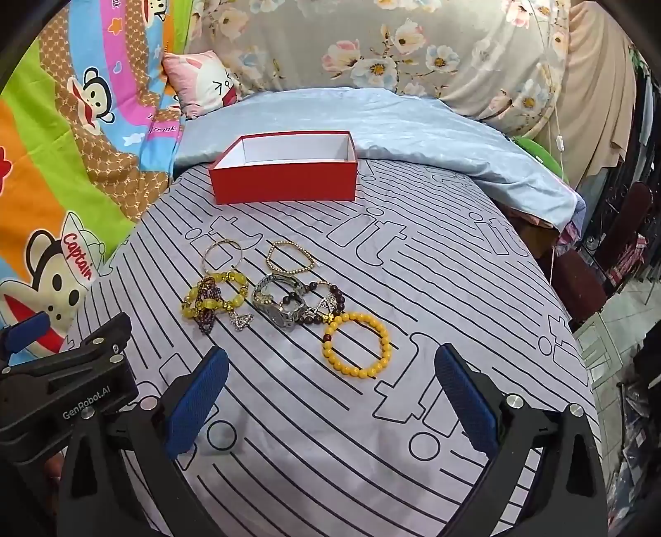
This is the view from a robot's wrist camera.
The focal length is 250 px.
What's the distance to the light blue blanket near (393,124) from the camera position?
Seen from the camera, the light blue blanket near (393,124) lies at a depth of 65.2 cm.
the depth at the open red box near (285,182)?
The scene depth at the open red box near (285,182) is 36.1 cm.
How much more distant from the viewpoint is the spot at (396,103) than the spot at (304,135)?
The distance from the camera to the spot at (396,103) exceeds that to the spot at (304,135) by 42.6 cm.
